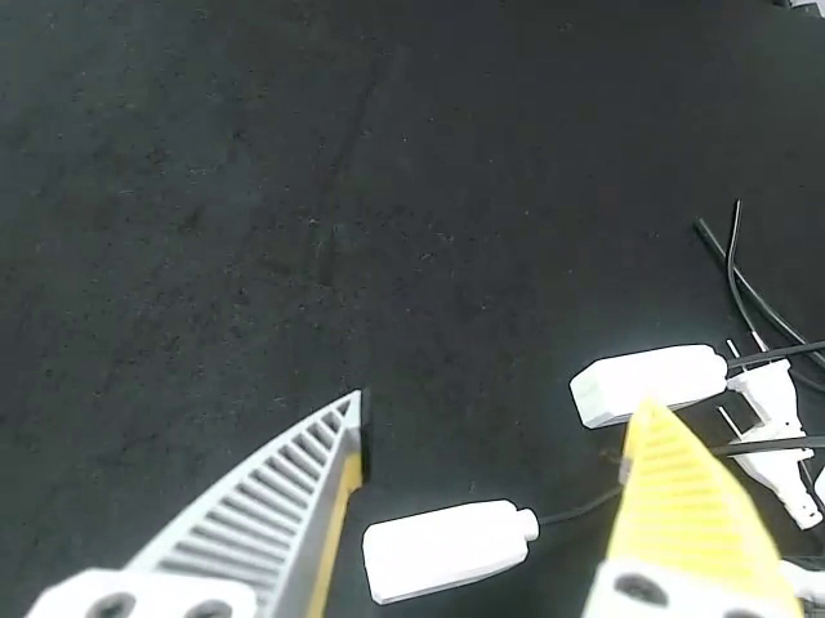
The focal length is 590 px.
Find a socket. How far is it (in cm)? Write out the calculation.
Pixel: (450, 550)
Edge pixels: (365, 567), (538, 526)
Size in pixels = sqrt((538 - 365)**2 + (567 - 526)**2) = 178 px
Actual size ~ 5.7 cm
Depth = focal length * actual size / size in pixels = 590 * 5.7 / 178 = 18.9 cm
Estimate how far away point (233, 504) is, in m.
0.090
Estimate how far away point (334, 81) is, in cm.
28.3
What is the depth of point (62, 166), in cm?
25.0
